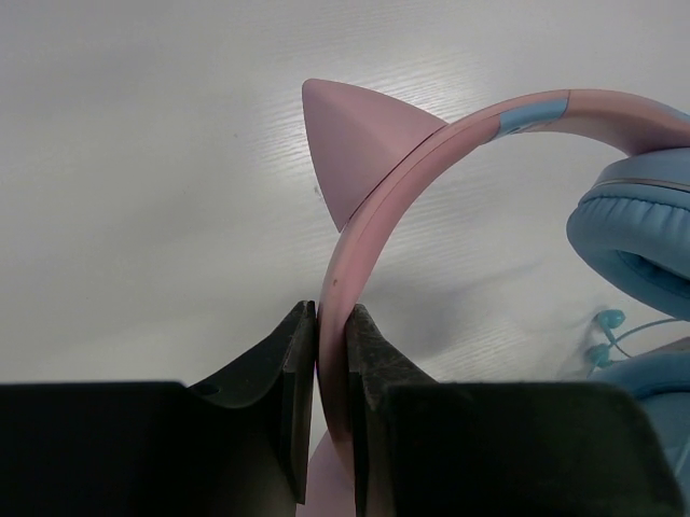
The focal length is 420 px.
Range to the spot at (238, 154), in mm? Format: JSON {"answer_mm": 283}
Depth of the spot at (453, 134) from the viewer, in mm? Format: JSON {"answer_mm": 121}
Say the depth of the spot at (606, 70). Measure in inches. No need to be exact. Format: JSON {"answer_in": 13}
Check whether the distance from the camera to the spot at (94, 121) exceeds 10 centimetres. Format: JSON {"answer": true}
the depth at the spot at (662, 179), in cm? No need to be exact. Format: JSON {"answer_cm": 13}
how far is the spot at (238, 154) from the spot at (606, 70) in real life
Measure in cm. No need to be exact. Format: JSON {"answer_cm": 29}
